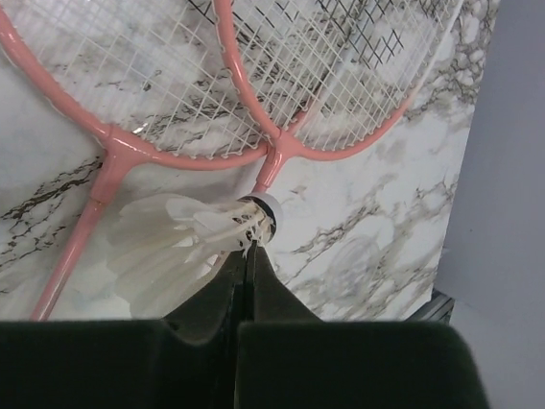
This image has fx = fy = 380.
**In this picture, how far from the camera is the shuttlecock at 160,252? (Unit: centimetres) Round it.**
16

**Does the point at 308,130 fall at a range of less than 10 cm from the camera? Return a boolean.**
false

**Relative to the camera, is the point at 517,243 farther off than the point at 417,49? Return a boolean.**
true

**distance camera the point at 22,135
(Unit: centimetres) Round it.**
14

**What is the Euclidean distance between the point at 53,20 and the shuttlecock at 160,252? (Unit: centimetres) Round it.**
10

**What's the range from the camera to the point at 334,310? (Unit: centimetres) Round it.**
35

